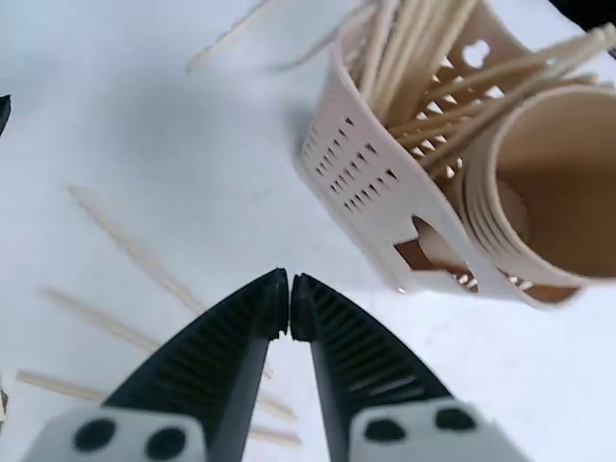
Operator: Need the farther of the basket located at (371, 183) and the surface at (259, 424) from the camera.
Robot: The surface at (259, 424) sits farther back.
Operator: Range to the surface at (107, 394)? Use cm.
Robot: Maybe 28.7 cm.
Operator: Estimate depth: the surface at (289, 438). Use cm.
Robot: Roughly 29.9 cm from the viewpoint.
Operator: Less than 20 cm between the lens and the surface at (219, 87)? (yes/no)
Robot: No
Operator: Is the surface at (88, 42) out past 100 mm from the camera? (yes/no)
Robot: Yes
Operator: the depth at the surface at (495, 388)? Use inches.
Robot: Close to 12.5 in.
